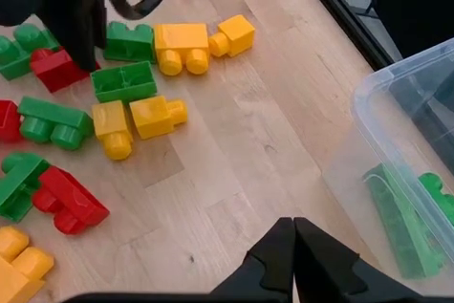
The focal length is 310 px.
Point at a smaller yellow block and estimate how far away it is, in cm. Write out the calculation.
Position in the image: (159, 114)
Opposite edges: (134, 121), (185, 108)
Apparent span = sqrt((185 - 134)**2 + (121 - 108)**2) = 53 px
Actual span ~ 5.6 cm
Distance from the camera = focal length * actual span / apparent span = 310 * 5.6 / 53 = 32.8 cm
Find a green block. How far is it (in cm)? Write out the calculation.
Position in the image: (58, 123)
Opposite edges: (50, 139), (59, 105)
Apparent span = sqrt((59 - 50)**2 + (139 - 105)**2) = 35 px
Actual span ~ 3.7 cm
Distance from the camera = focal length * actual span / apparent span = 310 * 3.7 / 35 = 32.8 cm
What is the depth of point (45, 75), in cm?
33.6
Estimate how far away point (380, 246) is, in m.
0.32
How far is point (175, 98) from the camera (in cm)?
37.7
